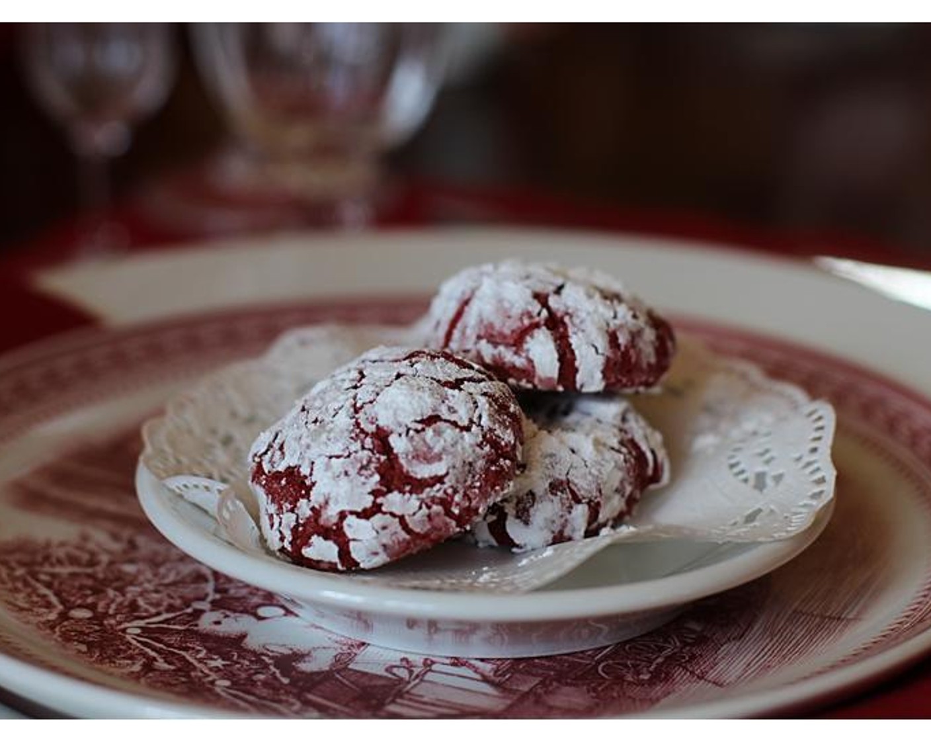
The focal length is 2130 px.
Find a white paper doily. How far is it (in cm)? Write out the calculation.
Location: (695, 413)
Opposite edges: (145, 446), (834, 474)
Size in pixels = √((834 − 145)² + (474 − 446)²) = 690 px
Real size ≈ 15.4 cm
Depth = focal length × real size / size in pixels = 2130 × 15.4 / 690 = 47.5 cm
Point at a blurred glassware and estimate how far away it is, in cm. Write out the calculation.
Location: (317, 107)
Opposite edges: (230, 124), (440, 83)
Size in pixels = √((440 − 230)² + (124 − 83)²) = 214 px
Real size ≈ 8.0 cm
Depth = focal length × real size / size in pixels = 2130 × 8.0 / 214 = 79.6 cm
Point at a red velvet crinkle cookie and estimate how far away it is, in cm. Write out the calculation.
Location: (385, 460)
Opposite edges: (260, 519), (514, 398)
Size in pixels = √((514 − 260)² + (519 − 398)²) = 281 px
Real size ≈ 5.5 cm
Depth = focal length × real size / size in pixels = 2130 × 5.5 / 281 = 41.7 cm
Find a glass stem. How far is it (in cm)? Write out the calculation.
Location: (96, 192)
Opposite edges: (91, 127), (100, 257)
Size in pixels = √((100 − 91)² + (257 − 127)²) = 130 px
Real size ≈ 5.0 cm
Depth = focal length × real size / size in pixels = 2130 × 5.0 / 130 = 81.9 cm
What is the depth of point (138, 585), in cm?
45.6
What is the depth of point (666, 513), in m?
0.462
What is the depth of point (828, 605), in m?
0.443
